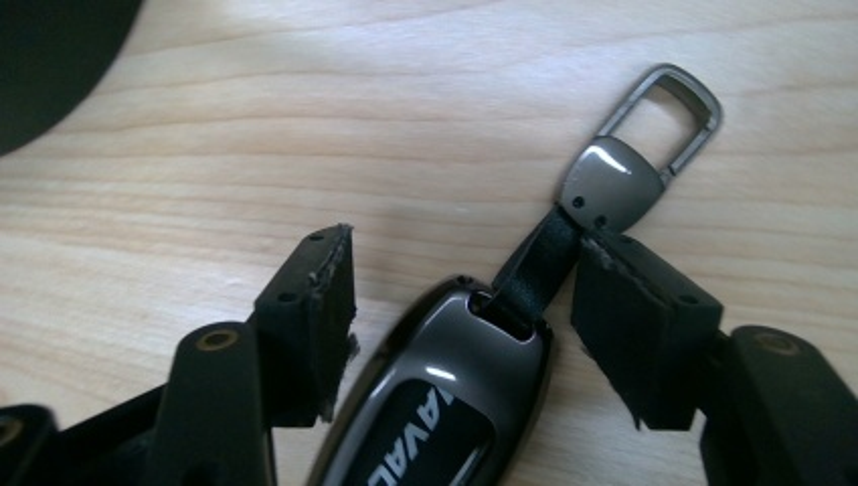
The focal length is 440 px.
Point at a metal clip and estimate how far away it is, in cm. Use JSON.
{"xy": [616, 185], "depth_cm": 9.0}
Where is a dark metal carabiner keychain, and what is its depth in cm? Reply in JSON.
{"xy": [440, 410], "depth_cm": 8.5}
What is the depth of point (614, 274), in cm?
7.8
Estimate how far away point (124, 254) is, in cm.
12.0
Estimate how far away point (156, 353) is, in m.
0.12
